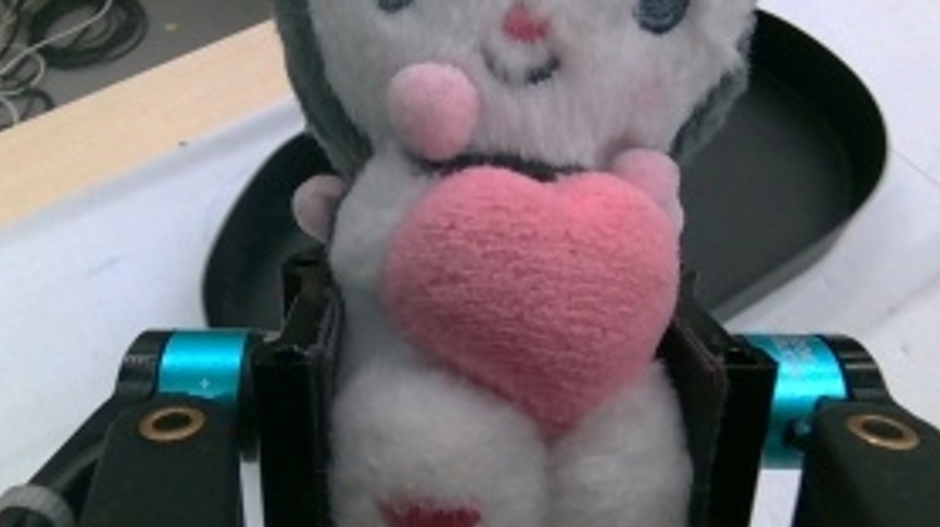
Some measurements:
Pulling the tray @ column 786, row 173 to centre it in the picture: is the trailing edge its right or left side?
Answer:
right
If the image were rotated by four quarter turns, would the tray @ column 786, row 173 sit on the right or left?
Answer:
right
